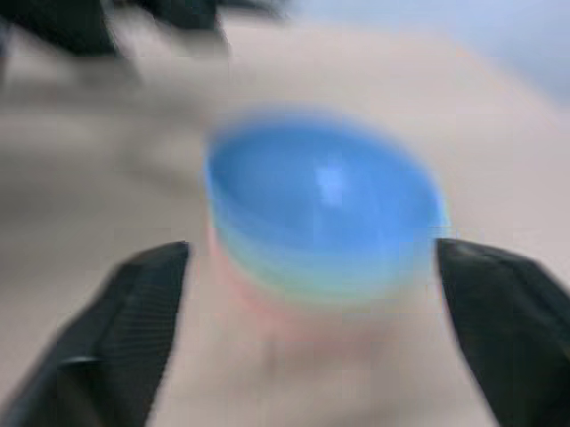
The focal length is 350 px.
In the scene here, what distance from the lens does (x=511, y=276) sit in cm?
6.9

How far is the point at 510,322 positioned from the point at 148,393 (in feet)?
0.23

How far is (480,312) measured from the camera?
76mm

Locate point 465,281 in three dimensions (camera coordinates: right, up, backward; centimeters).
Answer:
(4.3, -1.6, -8.2)

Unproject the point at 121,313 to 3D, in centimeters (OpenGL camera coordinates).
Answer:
(-2.8, -1.8, -6.2)

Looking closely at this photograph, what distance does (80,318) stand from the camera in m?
0.06

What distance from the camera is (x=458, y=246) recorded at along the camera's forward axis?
0.09 meters

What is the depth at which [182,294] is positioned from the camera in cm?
9.4

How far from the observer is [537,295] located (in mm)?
64

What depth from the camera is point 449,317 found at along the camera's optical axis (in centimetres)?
9.2

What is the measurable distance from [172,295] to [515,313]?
0.07 meters

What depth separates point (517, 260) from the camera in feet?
0.24

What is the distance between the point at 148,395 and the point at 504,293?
7.2 centimetres

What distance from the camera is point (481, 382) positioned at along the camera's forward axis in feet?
0.25

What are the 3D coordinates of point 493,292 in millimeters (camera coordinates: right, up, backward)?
(43, -16, -71)
